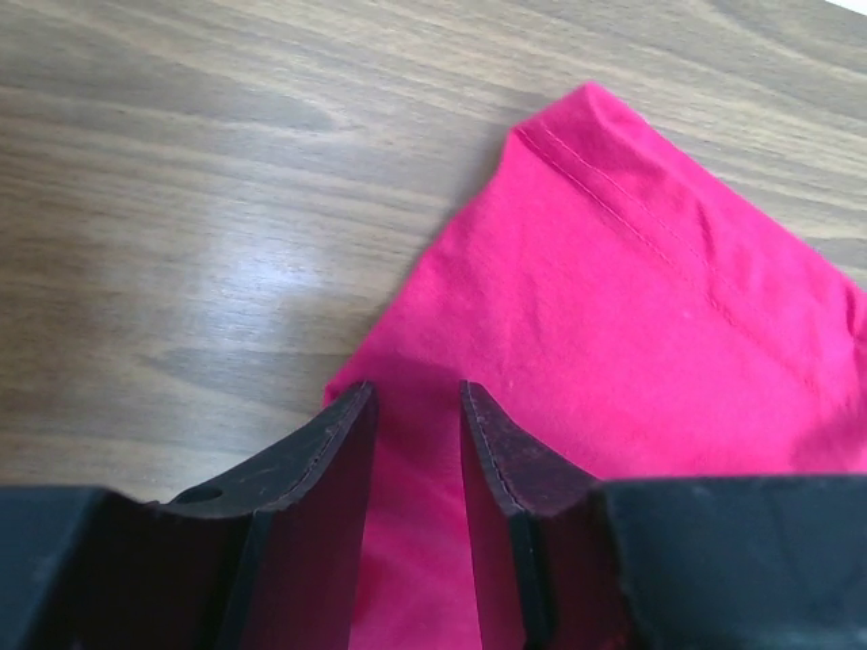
Q1. quick check: the red cloth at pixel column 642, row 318 left or right of the tool tip
A1. right

Q2. What's the approach distance from the fingertips to the red cloth? In inches, please.
A2. 0.9 inches

